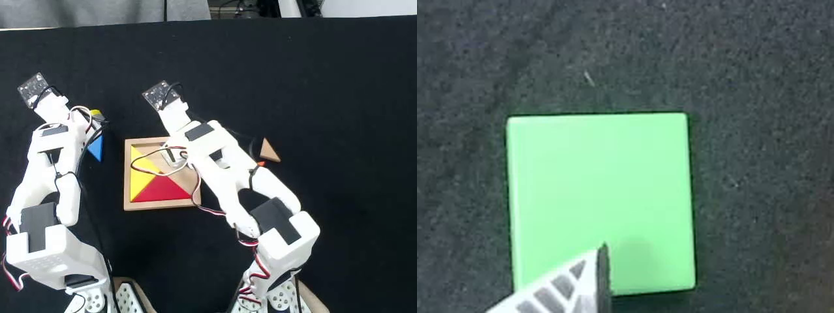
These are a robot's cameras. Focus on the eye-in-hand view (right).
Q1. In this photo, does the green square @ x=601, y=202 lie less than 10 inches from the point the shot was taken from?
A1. yes

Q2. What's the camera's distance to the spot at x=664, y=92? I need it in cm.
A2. around 14.2 centimetres

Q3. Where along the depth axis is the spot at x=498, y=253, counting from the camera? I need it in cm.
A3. around 13.4 centimetres

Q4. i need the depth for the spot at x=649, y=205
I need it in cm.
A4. around 13.0 centimetres

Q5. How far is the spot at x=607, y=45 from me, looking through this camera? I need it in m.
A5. around 0.140 metres

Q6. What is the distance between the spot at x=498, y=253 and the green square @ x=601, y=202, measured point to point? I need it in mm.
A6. around 23 millimetres

